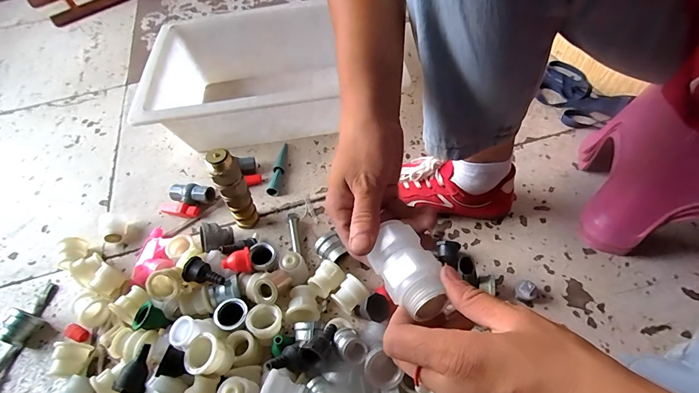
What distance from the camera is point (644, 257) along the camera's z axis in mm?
509

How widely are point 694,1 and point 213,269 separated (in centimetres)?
55.2

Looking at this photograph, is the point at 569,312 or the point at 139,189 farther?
the point at 139,189

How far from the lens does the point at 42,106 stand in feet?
2.80

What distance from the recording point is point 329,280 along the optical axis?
476mm

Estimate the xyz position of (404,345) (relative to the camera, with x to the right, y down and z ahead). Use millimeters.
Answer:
(30, 83, 201)

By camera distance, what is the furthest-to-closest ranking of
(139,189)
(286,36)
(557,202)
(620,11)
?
(286,36) > (139,189) > (557,202) > (620,11)

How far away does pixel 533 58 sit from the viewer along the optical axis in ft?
1.02

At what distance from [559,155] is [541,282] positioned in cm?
26.8

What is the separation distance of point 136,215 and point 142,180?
0.288ft

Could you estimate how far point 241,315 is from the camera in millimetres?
448

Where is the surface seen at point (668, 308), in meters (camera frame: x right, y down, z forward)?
(0.401, 0.142, 0.462)

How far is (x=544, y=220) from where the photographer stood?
0.56 meters

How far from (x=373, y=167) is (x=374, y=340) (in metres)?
0.24

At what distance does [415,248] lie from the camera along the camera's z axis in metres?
0.25

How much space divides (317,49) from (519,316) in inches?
30.18

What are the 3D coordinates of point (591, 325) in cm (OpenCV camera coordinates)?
(30.1, 16.1, 45.5)

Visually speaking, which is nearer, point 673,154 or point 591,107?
point 673,154

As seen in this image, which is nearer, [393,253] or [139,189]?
[393,253]

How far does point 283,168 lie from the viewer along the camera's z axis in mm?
651

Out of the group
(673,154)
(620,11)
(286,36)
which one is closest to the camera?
(620,11)

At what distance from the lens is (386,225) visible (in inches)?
10.60

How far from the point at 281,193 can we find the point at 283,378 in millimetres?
321
